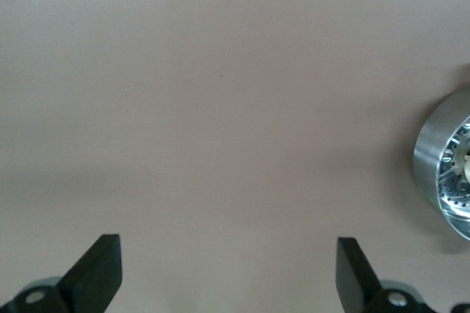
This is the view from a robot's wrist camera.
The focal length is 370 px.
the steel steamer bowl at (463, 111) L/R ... Right.
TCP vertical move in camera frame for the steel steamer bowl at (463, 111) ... Up.
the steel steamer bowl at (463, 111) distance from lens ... 493 mm.
